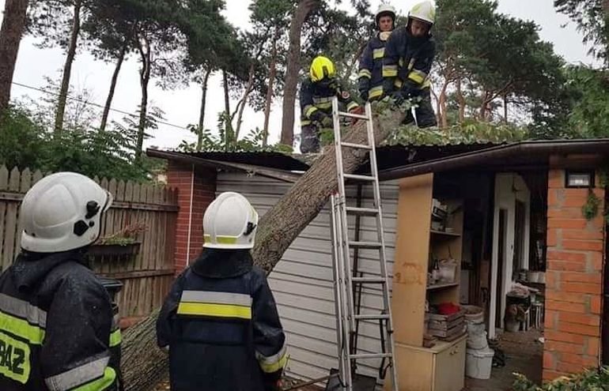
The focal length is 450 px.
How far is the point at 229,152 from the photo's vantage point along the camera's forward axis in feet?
17.4

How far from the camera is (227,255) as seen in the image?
216 cm

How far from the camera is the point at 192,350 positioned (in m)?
2.08

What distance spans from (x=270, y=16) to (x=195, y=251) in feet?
57.3

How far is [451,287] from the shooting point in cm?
504

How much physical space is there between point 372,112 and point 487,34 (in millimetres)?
13499

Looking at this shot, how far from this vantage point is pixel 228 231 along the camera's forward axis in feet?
7.07

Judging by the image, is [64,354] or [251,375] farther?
[251,375]

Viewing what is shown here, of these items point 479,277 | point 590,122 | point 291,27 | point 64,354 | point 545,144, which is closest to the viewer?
point 64,354

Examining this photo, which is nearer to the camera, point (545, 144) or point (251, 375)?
point (251, 375)

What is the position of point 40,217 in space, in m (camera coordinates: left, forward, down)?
(0.90, 1.54, 0.08)

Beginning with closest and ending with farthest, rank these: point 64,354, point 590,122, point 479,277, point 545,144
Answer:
point 64,354, point 545,144, point 590,122, point 479,277

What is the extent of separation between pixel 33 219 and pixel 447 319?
3.92 meters

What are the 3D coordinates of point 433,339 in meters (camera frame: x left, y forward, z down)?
(-1.25, 4.40, 1.40)

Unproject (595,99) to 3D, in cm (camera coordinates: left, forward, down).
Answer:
(-323, 502, -106)

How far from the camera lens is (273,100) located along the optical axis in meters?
22.5

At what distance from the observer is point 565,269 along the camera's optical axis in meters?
3.52

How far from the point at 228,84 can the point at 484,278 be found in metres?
19.6

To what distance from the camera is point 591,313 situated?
11.1 ft

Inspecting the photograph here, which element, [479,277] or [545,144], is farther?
[479,277]

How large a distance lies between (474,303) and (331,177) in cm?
351

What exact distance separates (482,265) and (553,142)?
3.35 metres

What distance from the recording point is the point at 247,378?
6.82ft
